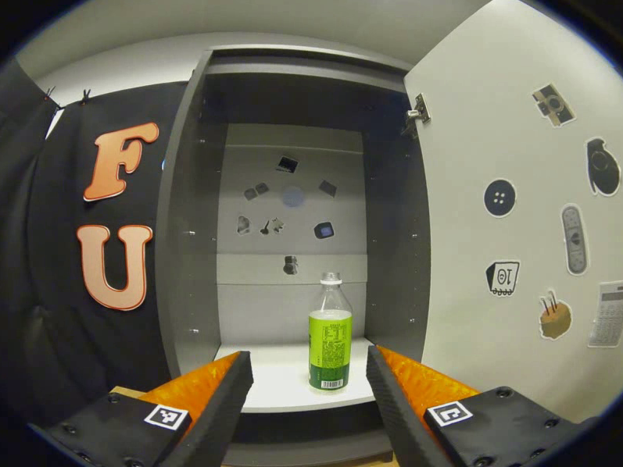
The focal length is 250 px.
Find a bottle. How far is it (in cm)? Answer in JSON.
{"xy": [330, 320], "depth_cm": 32.9}
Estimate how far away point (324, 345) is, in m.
0.328
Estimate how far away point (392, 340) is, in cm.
44.9
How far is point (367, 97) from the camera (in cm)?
45.9
